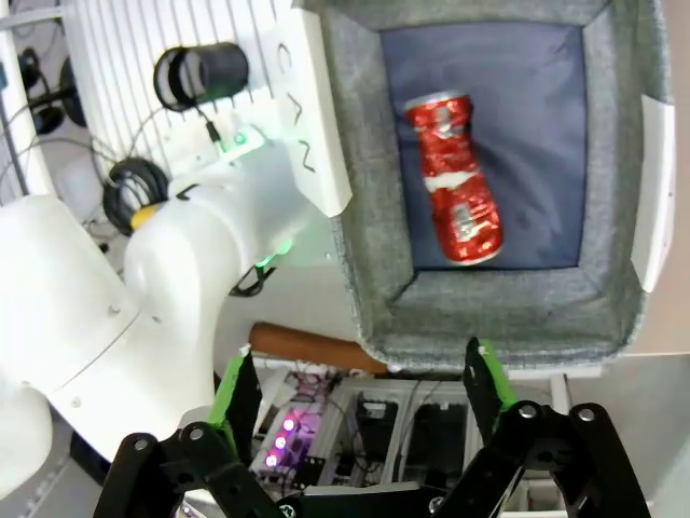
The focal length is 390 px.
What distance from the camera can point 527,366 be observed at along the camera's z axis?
0.903 feet

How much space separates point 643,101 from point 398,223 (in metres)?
0.223

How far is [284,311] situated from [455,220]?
1346 mm

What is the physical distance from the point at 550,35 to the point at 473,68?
0.225ft

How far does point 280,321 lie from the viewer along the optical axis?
5.325ft

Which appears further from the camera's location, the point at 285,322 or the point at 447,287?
the point at 285,322

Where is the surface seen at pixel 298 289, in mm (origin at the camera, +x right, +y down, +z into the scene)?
(-182, 84, 1509)

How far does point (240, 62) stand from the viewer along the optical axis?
44.5 centimetres

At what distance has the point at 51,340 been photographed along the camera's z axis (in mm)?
203

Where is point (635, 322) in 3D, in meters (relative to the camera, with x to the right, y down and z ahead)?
(0.208, 0.039, 0.227)

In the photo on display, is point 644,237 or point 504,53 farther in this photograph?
point 504,53

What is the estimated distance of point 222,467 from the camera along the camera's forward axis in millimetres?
86

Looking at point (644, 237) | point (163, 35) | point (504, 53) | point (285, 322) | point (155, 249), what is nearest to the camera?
point (644, 237)

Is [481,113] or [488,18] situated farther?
[481,113]

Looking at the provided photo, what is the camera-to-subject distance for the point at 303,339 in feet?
5.210

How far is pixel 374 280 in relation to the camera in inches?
13.55

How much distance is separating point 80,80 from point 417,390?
1441 mm

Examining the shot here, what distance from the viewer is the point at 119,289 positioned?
25.9 cm

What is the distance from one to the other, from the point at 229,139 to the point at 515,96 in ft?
1.183

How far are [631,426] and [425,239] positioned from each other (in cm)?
197.4

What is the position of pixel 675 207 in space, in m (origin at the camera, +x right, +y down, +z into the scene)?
(0.299, -0.054, 0.264)

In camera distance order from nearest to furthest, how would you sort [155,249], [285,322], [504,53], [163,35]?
1. [504,53]
2. [155,249]
3. [163,35]
4. [285,322]

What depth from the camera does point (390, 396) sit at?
1.478 meters
